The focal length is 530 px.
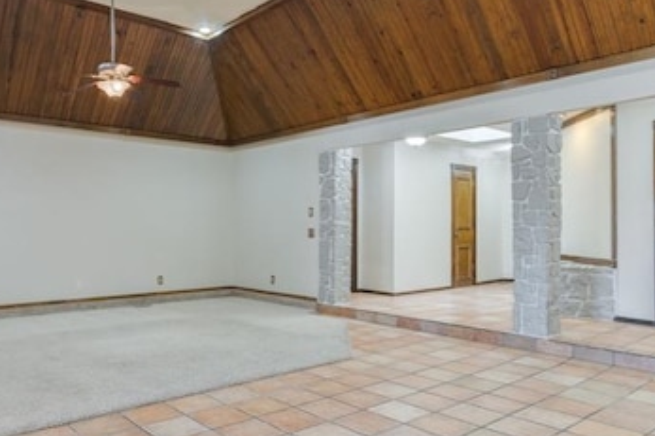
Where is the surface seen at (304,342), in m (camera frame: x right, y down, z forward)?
(-0.26, 1.28, 5.40)

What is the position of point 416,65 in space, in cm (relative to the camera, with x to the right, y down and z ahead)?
(93, -168, 601)

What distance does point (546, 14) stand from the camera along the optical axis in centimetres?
495

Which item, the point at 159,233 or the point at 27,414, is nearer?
the point at 27,414

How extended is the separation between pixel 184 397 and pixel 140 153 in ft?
16.5

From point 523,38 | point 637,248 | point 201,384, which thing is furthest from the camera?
point 637,248

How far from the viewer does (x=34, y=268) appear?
660 cm

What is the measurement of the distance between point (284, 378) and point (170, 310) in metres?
3.53

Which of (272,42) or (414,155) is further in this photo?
(414,155)

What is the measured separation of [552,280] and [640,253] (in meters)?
1.57

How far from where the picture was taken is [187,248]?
8.32 m

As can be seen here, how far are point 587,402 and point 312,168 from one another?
4780 millimetres

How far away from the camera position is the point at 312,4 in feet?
19.0

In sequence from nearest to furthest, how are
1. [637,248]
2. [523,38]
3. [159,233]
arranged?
1. [523,38]
2. [637,248]
3. [159,233]

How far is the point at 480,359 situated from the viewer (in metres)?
5.09

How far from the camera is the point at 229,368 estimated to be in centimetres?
432

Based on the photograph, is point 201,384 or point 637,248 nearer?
point 201,384

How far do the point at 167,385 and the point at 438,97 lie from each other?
4313 mm

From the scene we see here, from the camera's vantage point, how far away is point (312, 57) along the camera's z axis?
6528mm

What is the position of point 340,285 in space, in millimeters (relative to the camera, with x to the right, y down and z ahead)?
(142, 949, 7419)

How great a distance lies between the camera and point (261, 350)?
5019 mm

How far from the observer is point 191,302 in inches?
316

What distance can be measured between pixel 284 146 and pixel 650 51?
4767 millimetres
